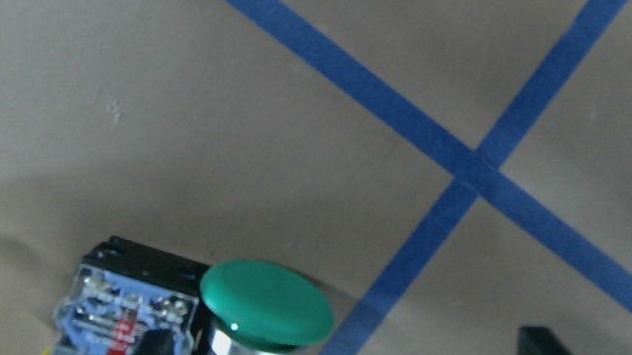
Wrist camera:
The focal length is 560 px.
**Question:** Where is the green button located at 265,308 vertically relative to where my hand is pointing, in the wrist camera image, in inches?
**Answer:** up: 0.6

**Question:** Sideways distance, fingertips to the green button located at 265,308, in inches?
**Answer:** left: 0.9

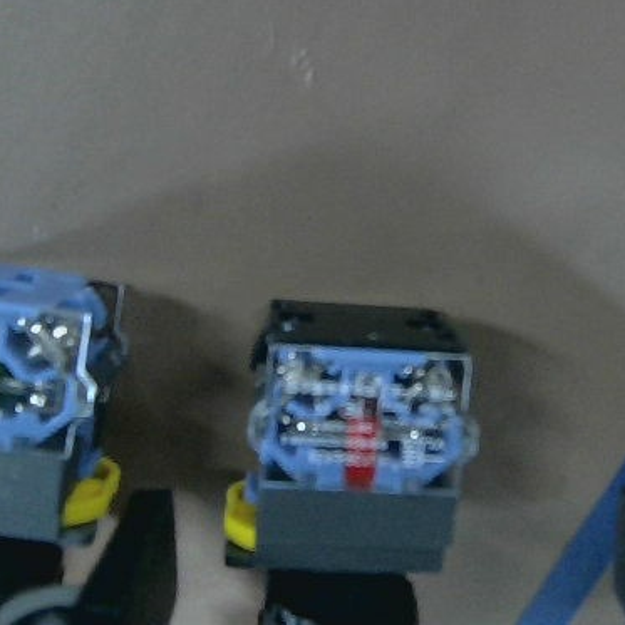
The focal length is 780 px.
**Question:** Where is the outer yellow button located at 91,495 vertically relative to where my hand is pointing, in the wrist camera image, in inches?
**Answer:** up: 0.6

**Question:** Sideways distance, fingertips to the outer yellow button located at 91,495, in inches?
**Answer:** left: 2.1

